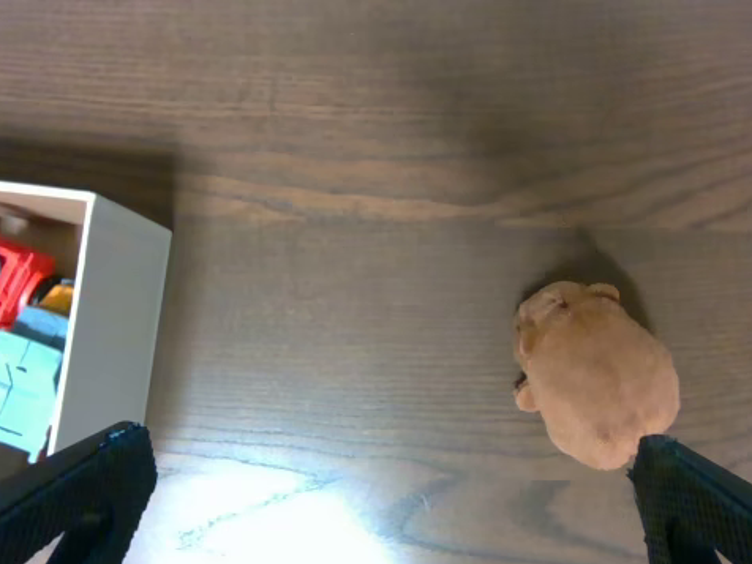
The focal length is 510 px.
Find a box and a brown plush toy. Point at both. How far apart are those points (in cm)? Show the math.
Box: at (106, 245), depth ≈ 28.8 cm
Brown plush toy: at (599, 386), depth ≈ 28.5 cm
Offset across the image ≈ 28.8 cm
Depth offset = 28.8 - 28.5 = 0.3 cm
Straight-line distance = √(offset across the image² + depth offset²) = √(28.8² + 0.3²) = 28.8 cm
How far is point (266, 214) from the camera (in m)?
0.375
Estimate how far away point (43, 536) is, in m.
0.069
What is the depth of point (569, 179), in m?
0.379
